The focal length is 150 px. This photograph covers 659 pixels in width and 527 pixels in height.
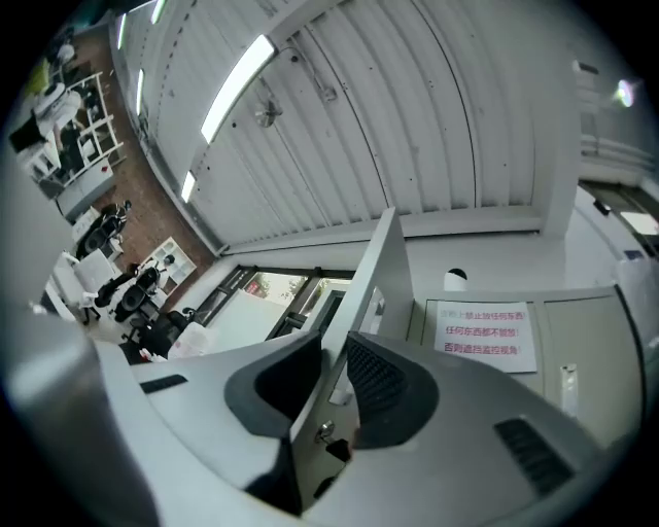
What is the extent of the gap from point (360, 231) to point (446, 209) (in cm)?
78.5

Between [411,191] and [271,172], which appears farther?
[271,172]

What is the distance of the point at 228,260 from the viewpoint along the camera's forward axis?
3.499 meters

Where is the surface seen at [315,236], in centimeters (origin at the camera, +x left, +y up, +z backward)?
(20.0, 25.1, -181.7)

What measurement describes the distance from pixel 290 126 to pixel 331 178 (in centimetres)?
62.9

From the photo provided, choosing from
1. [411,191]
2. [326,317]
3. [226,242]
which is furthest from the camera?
[226,242]

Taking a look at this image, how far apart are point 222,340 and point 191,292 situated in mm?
2459

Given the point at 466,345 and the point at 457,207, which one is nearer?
the point at 466,345

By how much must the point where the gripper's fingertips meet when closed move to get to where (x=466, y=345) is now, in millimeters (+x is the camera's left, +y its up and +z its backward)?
(-278, -124, -124)

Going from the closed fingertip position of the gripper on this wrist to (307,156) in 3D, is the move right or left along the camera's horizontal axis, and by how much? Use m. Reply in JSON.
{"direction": "left", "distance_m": 0.235}

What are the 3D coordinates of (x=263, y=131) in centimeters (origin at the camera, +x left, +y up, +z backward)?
(71.6, 130.3, -126.6)

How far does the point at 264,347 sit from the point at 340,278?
171.4 centimetres

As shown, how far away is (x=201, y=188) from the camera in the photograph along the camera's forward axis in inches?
100.84

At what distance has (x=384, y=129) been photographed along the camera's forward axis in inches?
36.24

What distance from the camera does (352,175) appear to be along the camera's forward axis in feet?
4.260

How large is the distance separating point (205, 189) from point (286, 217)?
85.54 inches

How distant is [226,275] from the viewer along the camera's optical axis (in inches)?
133.95

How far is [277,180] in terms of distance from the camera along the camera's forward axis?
1690 mm

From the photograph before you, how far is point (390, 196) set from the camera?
50.10 inches

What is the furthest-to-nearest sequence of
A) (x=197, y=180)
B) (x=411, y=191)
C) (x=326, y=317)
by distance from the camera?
(x=197, y=180) → (x=411, y=191) → (x=326, y=317)

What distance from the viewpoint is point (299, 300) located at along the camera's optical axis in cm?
163.2

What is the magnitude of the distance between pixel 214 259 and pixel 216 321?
2.531 m

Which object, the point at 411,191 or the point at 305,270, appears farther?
the point at 305,270

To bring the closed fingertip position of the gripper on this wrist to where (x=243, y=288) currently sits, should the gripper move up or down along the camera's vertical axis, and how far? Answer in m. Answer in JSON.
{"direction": "down", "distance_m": 0.543}

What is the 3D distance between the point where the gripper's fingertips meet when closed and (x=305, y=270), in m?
2.096

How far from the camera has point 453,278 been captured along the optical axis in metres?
0.375

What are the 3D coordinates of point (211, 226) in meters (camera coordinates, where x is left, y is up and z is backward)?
(3.347, 0.845, -3.640)
